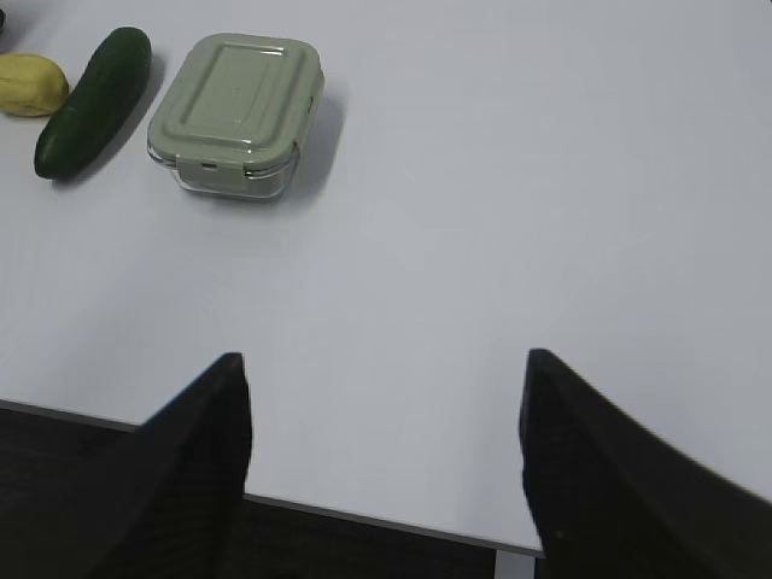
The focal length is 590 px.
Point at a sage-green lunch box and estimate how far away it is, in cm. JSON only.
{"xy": [232, 121], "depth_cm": 41.0}
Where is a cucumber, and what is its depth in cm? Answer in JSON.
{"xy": [109, 91], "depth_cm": 46.3}
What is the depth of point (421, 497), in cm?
32.1
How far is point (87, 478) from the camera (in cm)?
7.6
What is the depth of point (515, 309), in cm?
38.9
